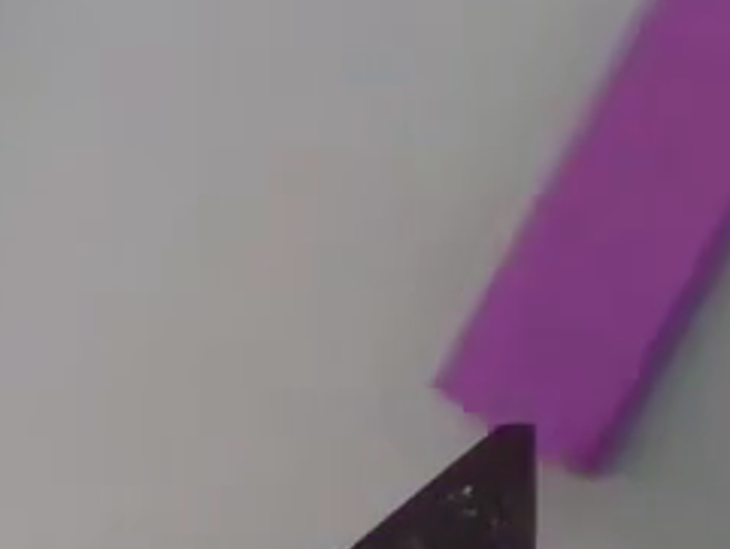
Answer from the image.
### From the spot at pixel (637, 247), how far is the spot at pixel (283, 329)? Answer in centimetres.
6 centimetres

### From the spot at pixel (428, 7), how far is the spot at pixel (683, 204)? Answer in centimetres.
6 centimetres

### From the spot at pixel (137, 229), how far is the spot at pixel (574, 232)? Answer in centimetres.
8 centimetres

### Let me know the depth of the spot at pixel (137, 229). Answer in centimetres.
17 centimetres

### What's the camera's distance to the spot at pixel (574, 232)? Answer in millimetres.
125 millimetres

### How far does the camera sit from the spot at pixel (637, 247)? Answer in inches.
5 inches

